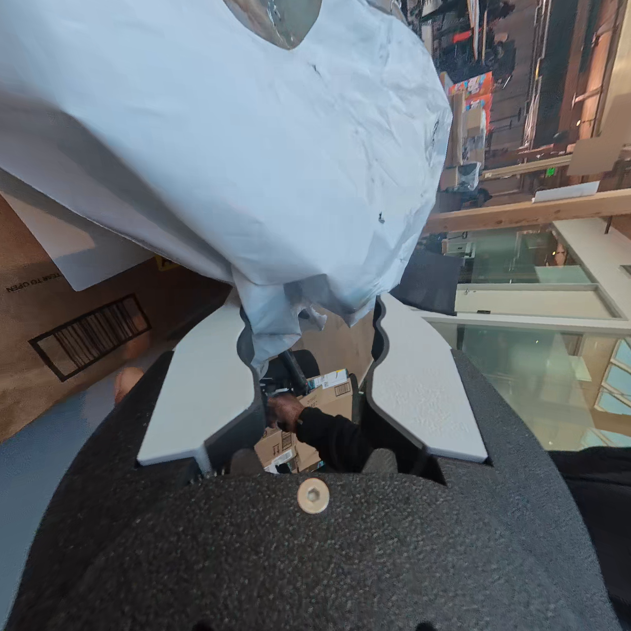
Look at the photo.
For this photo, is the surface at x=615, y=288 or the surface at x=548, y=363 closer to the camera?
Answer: surface at x=548, y=363
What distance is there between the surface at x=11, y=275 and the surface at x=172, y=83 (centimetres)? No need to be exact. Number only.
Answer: 19
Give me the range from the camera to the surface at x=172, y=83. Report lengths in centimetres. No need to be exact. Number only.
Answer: 7
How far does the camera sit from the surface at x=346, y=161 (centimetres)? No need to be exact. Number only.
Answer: 11
